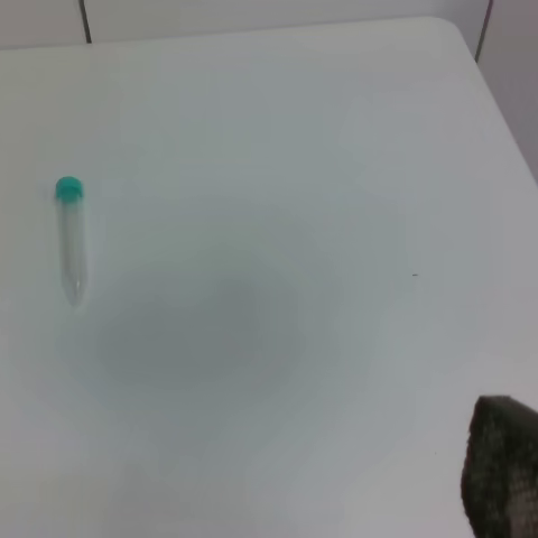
The arm's lateral step to align the jaws with the test tube seen at 68,189 is eight centimetres left.
The fingertips would come level with the test tube seen at 68,189 after a forward move of forty-two centimetres.
